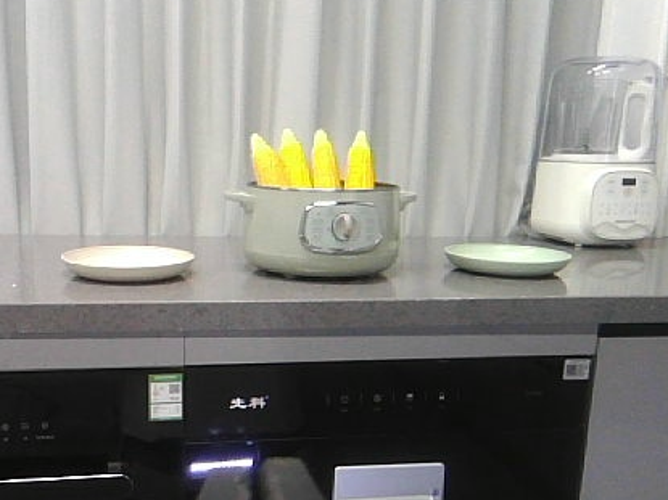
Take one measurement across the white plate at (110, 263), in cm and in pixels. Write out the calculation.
Real size ≈ 17.7 cm
Opposite edges: (65, 263), (190, 263)
Size in pixels = 190 - 65 = 125 px
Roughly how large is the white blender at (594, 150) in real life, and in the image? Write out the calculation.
Real size ≈ 36.2 cm
Opposite edges: (594, 243), (596, 58)
Size in pixels = √((596 - 594)² + (243 - 58)²) = 185 px
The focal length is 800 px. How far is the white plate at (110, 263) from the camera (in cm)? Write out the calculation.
Depth = focal length · real size / size in pixels = 800 · 17.7 / 125 = 113.3 cm
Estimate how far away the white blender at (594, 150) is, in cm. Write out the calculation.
Depth = focal length · real size / size in pixels = 800 · 36.2 / 185 = 156.5 cm
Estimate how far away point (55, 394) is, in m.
1.03
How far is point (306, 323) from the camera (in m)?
1.05
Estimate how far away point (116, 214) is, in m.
1.61
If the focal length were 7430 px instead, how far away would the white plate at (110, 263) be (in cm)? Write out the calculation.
Depth = focal length · real size / size in pixels = 7430 · 17.7 / 125 = 1052.1 cm
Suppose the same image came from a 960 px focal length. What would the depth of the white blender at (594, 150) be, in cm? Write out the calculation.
Depth = focal length · real size / size in pixels = 960 · 36.2 / 185 = 187.8 cm
